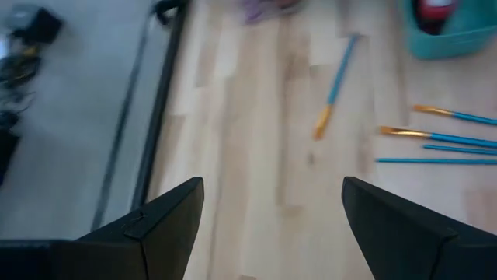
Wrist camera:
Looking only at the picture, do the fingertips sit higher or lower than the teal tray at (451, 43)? lower
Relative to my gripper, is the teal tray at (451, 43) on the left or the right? right
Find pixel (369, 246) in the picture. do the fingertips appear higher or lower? higher
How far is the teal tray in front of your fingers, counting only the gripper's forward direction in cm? 22.6
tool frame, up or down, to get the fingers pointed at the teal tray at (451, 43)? up
